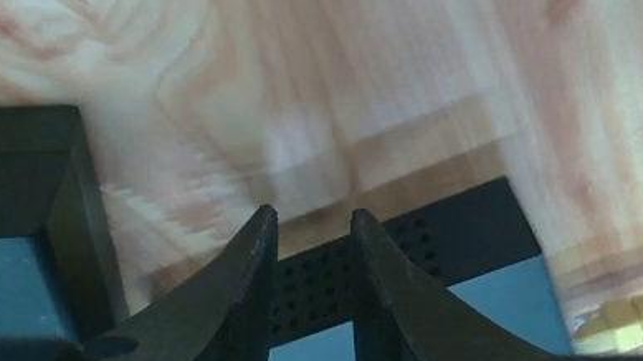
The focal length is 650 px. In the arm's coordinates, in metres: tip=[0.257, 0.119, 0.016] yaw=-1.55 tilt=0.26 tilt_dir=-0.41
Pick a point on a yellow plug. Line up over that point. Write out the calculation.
Yellow plug: pixel (637, 312)
Where the gripper would land: (309, 203)
Error right in the image ≈ 0.088 m
Error up in the image ≈ -0.038 m
Image right, in the arm's axes = (cos(yaw), sin(yaw)) = (cos(-1.55), sin(-1.55)) = (0.021, -1.000)
Image up, in the arm's axes = (-sin(yaw), cos(yaw)) = (1.000, 0.021)
Move = error right · image right + error up · image up = 0.088 · (0.021, -1.000) + (-0.038) · (1.000, 0.021) = (-0.036, -0.089) m
Target = tip + move = (0.257, 0.119) + (-0.036, -0.089) = (0.221, 0.030) m
Length of the move = √((-0.036)² + (-0.089)²) = 0.096 m
Lined up already (within 0.02 m)? 0.096 ≥ 0.02, so no
